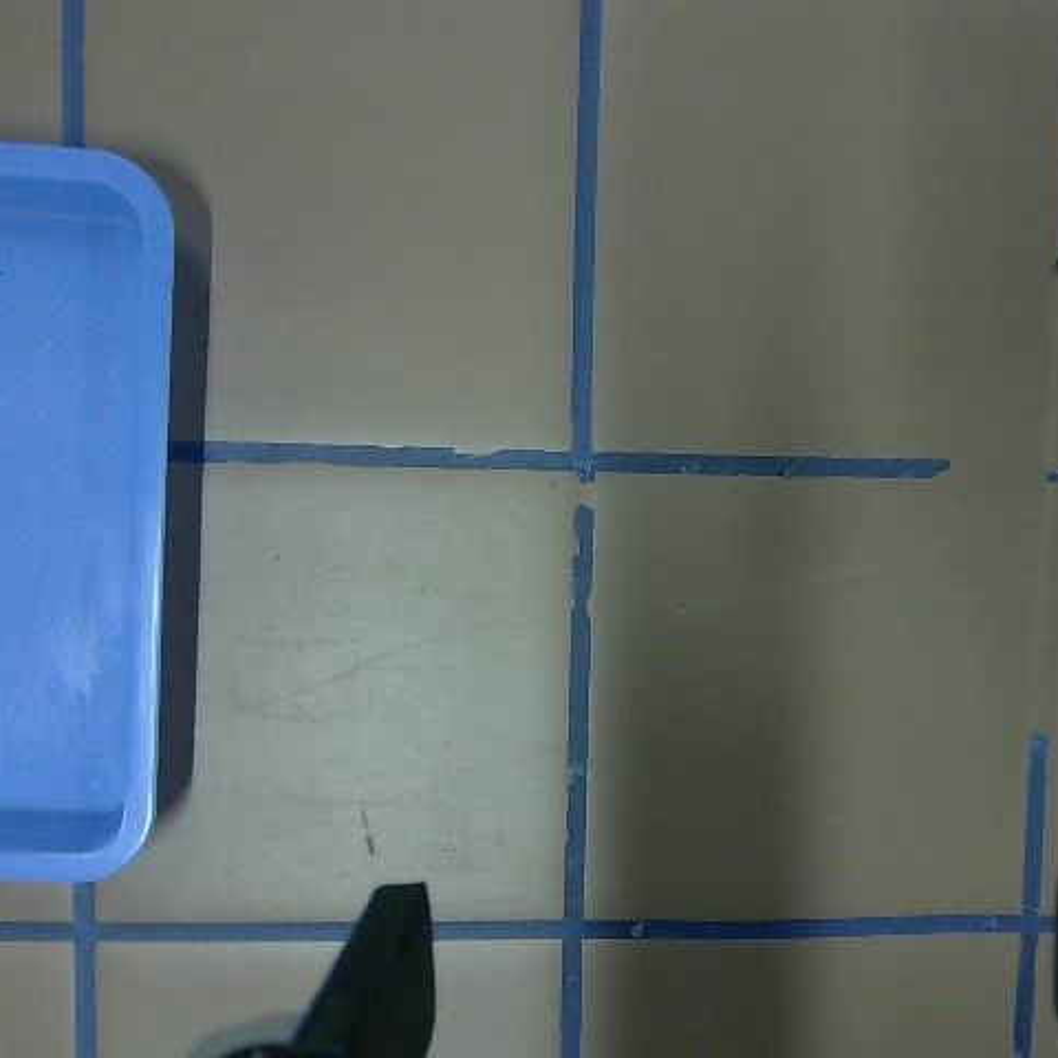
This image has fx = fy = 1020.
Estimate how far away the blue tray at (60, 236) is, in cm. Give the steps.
Physical size ≈ 33.1 cm
Edge pixels: (59, 148), (59, 880)
Size in the image = 880 - 148 = 732 px
Depth = focal length · physical size / size in the image = 1020 · 33.1 / 732 = 46.1 cm
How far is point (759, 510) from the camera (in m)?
0.512
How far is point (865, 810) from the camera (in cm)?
52.8
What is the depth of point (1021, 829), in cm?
53.6
